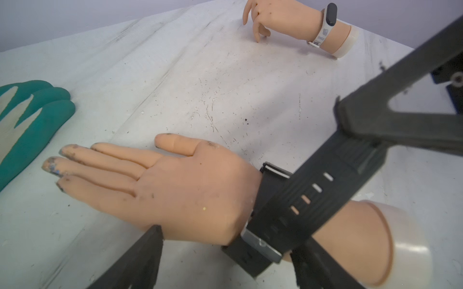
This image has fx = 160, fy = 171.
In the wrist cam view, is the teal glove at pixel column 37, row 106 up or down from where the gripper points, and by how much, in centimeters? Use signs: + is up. +3.8
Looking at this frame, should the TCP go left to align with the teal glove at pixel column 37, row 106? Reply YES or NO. YES.
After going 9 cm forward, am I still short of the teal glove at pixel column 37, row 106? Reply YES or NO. YES.
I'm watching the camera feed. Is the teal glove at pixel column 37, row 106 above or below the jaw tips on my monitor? Above.
